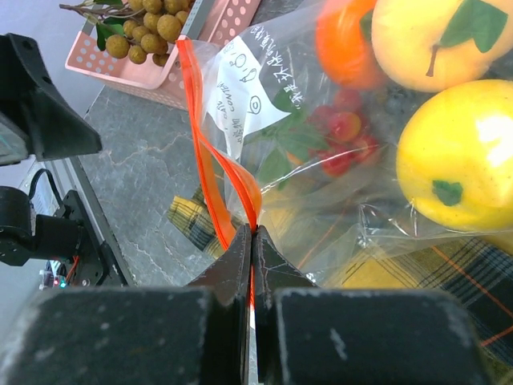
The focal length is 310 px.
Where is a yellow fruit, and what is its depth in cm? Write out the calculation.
Location: (461, 152)
Opposite edges: (454, 86), (454, 228)
Size in the image = 228 - 86 = 142 px
Real size ≈ 6.9 cm
Distance = focal length × real size / size in the image = 310 × 6.9 / 142 = 15.1 cm
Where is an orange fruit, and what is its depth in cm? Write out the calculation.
Location: (345, 40)
Opposite edges: (316, 44), (370, 44)
Size in the image = 370 - 316 = 54 px
Real size ≈ 3.0 cm
Distance = focal length × real size / size in the image = 310 × 3.0 / 54 = 17.2 cm
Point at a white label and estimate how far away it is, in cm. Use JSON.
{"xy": [248, 88], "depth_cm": 18.0}
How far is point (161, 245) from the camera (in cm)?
37.6
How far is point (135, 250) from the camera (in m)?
0.40
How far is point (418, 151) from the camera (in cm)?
14.8
